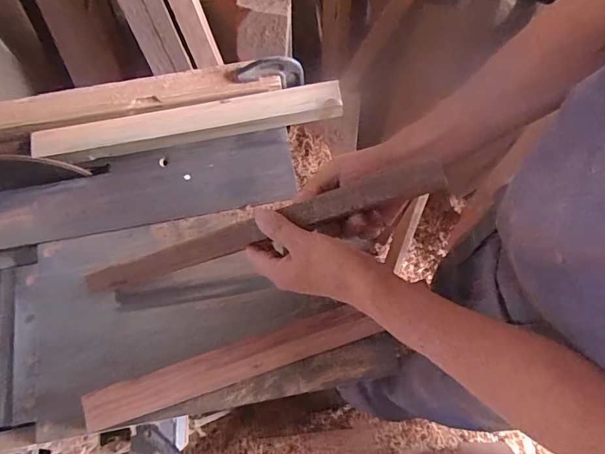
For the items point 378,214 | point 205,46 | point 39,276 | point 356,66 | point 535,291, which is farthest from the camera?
point 356,66

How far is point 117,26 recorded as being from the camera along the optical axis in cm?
99.7

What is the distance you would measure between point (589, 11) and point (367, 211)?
0.256 metres

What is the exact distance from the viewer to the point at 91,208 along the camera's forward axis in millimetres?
641

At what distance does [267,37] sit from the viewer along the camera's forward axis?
908 mm

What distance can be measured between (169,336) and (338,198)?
1.003 feet

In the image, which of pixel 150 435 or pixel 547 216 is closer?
pixel 547 216

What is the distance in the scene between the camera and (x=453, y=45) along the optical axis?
106.1cm

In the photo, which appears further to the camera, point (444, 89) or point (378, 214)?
point (444, 89)

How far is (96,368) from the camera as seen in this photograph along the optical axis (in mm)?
567

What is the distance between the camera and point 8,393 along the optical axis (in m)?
0.559

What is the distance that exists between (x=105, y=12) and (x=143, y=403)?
84.0cm

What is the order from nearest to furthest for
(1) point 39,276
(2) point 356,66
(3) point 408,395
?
(1) point 39,276
(3) point 408,395
(2) point 356,66

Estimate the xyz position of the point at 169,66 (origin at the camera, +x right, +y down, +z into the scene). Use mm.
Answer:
(-276, -334, 923)

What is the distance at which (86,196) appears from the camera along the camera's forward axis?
64.7cm

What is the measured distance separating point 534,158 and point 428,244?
922 millimetres

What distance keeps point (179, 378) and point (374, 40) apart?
82.9cm

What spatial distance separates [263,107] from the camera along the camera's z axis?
652 millimetres

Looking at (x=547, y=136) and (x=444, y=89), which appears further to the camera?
(x=444, y=89)

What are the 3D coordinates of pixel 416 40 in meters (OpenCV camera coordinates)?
(0.265, -0.434, 1.026)

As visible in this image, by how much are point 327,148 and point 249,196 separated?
21.41 inches

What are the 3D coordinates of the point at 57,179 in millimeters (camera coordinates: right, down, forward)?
(-362, -71, 655)

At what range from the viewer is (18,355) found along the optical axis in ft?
1.900
